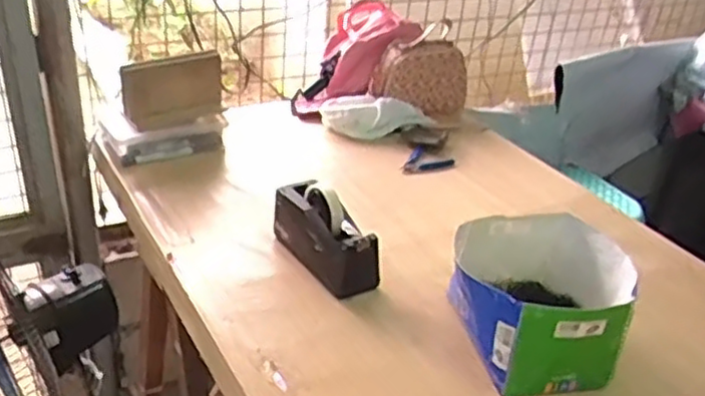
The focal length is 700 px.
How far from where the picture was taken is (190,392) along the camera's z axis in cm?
146.2

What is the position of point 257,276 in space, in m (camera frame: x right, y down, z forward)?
(-0.152, 0.125, 1.105)

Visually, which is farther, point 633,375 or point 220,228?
point 220,228

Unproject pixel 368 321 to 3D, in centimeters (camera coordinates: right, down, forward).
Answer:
(2.4, 18.7, 105.2)

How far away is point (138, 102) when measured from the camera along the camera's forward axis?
1.454 m

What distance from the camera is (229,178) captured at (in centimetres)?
142.6

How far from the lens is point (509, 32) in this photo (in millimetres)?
2374

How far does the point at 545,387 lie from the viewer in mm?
929

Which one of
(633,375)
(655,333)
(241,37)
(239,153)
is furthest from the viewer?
(241,37)

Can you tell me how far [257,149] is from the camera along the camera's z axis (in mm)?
1546

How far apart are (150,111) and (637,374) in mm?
1052

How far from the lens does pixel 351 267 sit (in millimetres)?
1073

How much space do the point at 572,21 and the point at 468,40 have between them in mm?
453

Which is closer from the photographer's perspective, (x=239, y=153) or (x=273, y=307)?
(x=273, y=307)

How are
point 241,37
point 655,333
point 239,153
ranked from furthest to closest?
1. point 241,37
2. point 239,153
3. point 655,333

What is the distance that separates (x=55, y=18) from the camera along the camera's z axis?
4.561 feet

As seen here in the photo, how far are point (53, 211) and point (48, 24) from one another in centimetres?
41.9

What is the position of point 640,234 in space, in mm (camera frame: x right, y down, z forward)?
(549, 70, 1357)

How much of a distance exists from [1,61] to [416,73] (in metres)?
0.927

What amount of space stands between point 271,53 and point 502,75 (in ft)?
3.087

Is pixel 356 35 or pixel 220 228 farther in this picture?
pixel 356 35

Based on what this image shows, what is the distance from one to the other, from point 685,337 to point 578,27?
1601 millimetres

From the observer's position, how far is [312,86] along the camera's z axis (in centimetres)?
184.2
